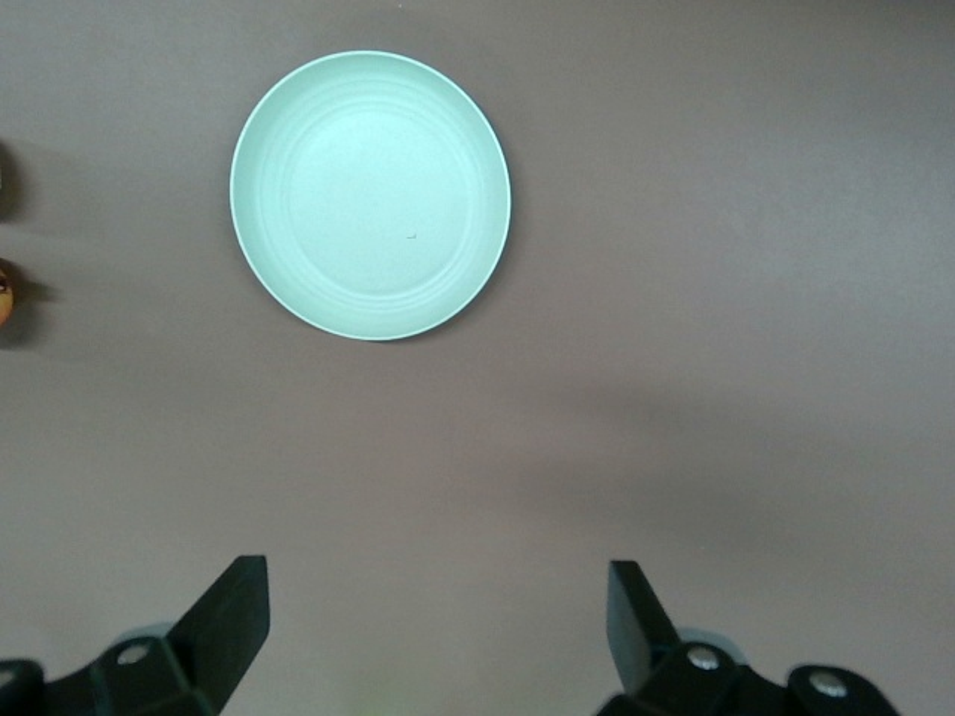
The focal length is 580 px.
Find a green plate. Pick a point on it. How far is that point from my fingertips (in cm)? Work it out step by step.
Where the fingertips would meet: pixel (443, 570), depth ≈ 16.4 cm
Green plate: pixel (369, 190), depth ≈ 48.3 cm
Forward = object depth − fingertip depth = 48.3 − 16.4 = 31.9 cm
Right of the fingertips ≈ -8.3 cm
Down from the fingertips ≈ -20.2 cm
Distance = √(forward² + right² + down²) = √(31.9² + (-8.3)² + (-20.2)²) = 38.7 cm
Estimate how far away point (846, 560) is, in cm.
56.7
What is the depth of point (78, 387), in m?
0.526
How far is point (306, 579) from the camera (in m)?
0.571
